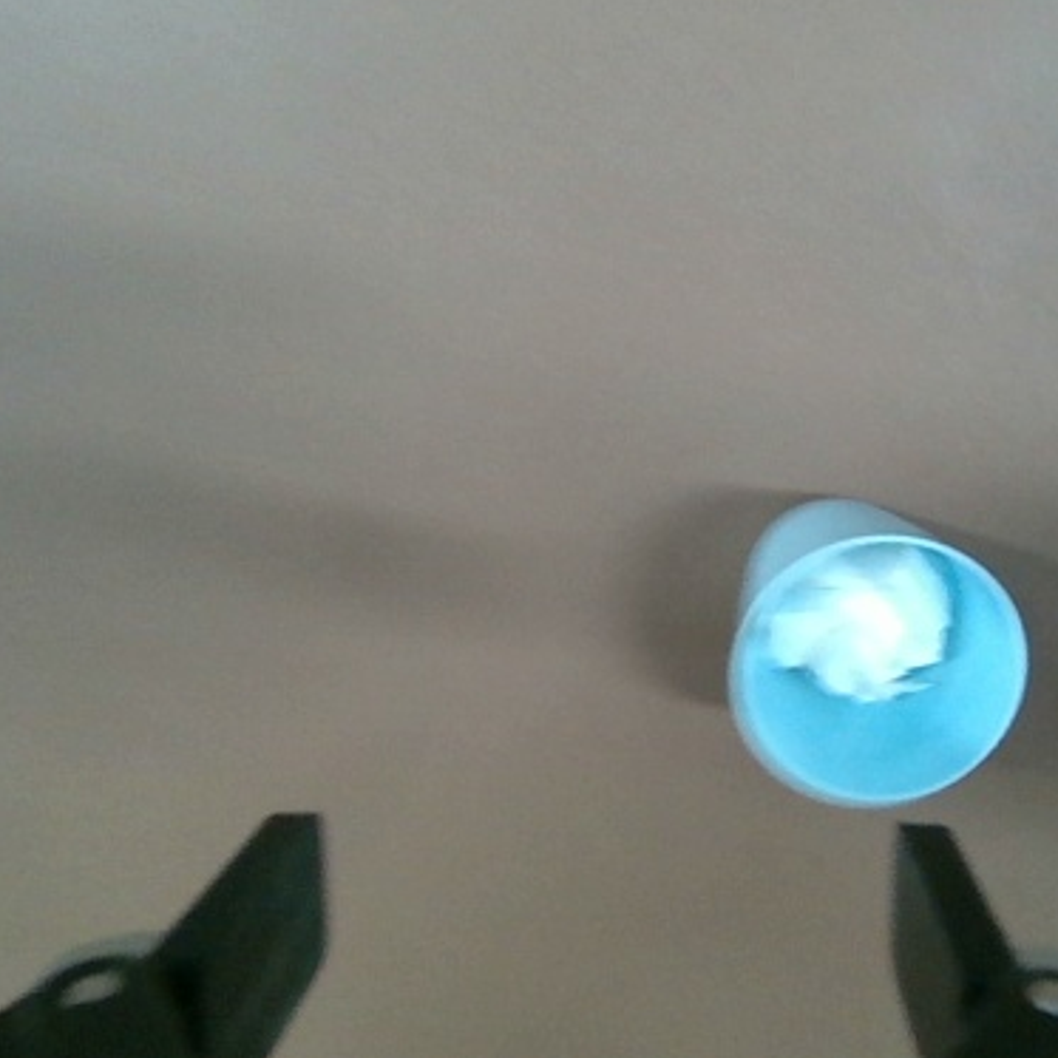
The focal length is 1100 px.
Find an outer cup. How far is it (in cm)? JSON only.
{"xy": [843, 750], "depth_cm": 30.6}
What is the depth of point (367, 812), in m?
0.384
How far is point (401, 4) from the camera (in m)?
0.325
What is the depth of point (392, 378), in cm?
35.0
